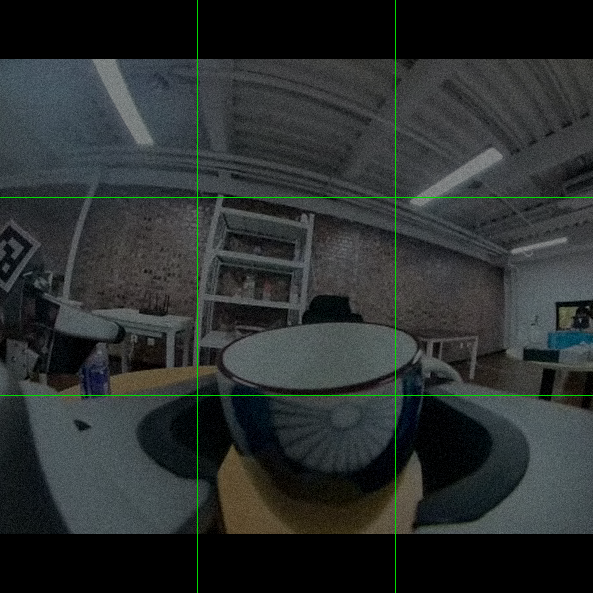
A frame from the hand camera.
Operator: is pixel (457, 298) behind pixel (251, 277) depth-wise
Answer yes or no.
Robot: Yes.
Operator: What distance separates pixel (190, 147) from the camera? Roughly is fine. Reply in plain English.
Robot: Pixel (190, 147) sits about 2.2m away.
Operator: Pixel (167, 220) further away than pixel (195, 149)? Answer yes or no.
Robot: Yes.
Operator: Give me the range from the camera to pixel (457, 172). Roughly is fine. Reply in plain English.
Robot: Roughly 1.2m.
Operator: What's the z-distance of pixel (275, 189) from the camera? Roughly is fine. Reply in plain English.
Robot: Depth: 2.5m.
